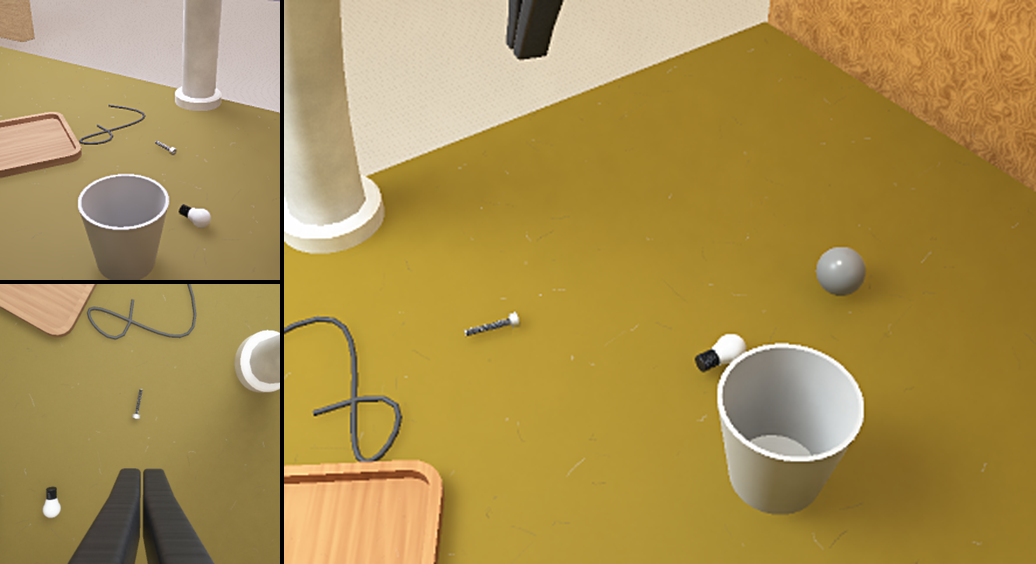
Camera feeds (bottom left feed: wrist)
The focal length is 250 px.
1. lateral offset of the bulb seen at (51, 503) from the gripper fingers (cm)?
Around 12.1 centimeters left.
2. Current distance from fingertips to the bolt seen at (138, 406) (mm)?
That's about 254 millimeters.
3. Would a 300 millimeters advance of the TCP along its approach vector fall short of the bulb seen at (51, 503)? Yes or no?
no
